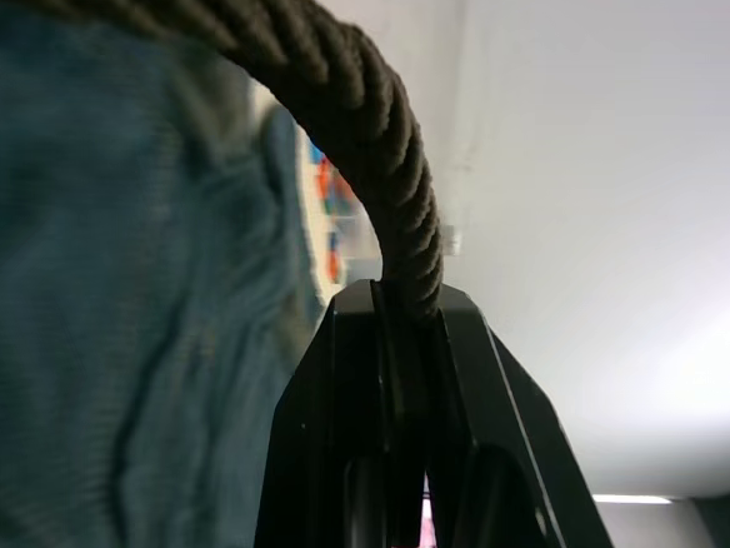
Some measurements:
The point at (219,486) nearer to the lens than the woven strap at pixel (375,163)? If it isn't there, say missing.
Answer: no
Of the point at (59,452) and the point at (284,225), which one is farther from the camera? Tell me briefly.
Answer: the point at (284,225)
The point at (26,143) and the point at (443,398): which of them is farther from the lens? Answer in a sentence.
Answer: The point at (26,143) is deeper.
